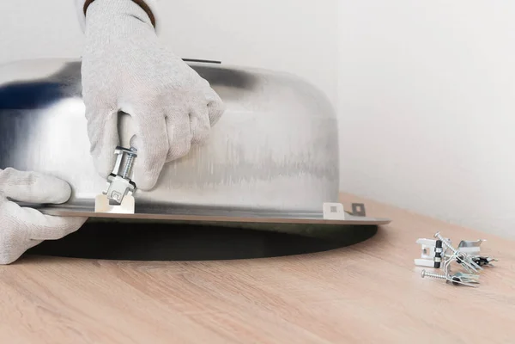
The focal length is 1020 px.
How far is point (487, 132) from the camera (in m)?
1.18
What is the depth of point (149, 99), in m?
0.82
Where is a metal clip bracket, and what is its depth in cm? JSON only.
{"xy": [118, 186], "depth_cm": 85.9}
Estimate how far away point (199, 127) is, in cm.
85.8
